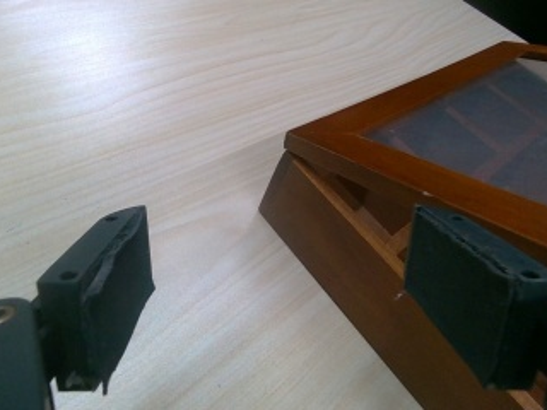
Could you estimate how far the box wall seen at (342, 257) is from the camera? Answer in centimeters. roughly 18.5 cm
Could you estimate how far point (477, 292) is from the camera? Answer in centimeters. roughly 7.5 cm
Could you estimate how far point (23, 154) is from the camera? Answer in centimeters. roughly 19.9 cm
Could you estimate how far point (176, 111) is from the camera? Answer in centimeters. roughly 25.3 cm
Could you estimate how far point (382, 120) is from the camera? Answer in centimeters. roughly 20.4 cm
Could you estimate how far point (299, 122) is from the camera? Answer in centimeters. roughly 28.4 cm
